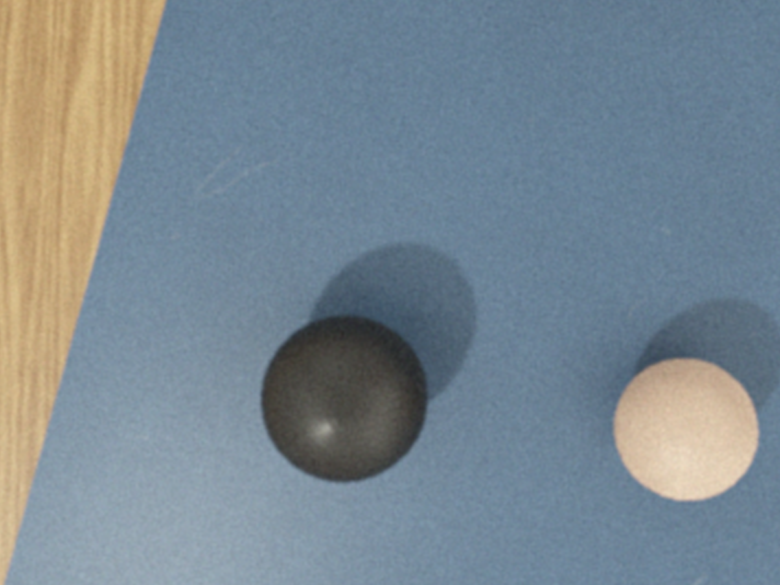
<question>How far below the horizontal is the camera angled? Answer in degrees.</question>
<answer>79</answer>
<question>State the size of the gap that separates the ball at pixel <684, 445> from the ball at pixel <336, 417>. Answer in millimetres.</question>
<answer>77</answer>
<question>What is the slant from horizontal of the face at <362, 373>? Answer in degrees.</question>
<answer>37</answer>
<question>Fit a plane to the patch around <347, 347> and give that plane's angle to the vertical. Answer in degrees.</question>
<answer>37</answer>
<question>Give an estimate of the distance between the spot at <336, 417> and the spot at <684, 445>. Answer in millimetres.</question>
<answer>131</answer>
